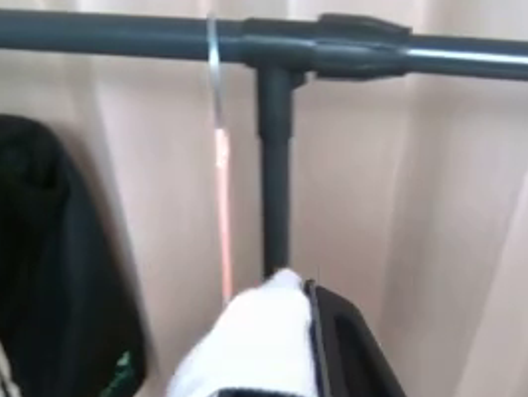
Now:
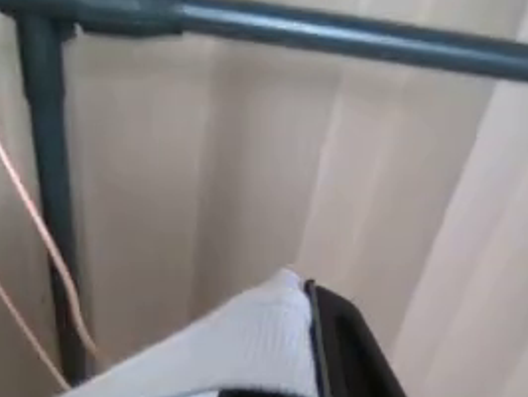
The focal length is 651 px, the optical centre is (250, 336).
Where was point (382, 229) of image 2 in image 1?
out of view
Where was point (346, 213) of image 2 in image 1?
out of view
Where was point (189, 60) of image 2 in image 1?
[391, 93]
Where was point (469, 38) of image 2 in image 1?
out of view
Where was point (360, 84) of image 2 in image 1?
out of view
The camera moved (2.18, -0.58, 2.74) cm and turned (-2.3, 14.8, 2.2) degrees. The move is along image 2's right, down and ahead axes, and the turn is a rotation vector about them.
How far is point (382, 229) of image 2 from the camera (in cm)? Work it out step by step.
In image 1: out of view, so can't triangulate
Estimated depth ≈ 77.0 cm
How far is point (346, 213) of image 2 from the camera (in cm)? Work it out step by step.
In image 1: out of view, so can't triangulate
Estimated depth ≈ 75.4 cm
